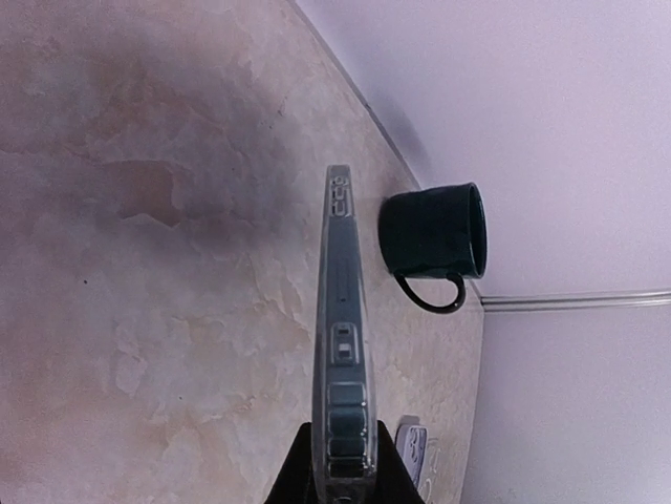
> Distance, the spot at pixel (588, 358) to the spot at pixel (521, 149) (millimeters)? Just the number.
602
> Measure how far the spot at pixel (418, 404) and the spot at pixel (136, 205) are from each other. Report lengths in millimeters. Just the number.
387
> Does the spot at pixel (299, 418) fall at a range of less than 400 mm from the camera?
Yes.
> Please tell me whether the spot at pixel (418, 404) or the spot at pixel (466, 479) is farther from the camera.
spot at pixel (466, 479)
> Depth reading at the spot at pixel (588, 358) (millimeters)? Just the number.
692
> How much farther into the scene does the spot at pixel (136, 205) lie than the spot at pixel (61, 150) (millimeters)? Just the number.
31
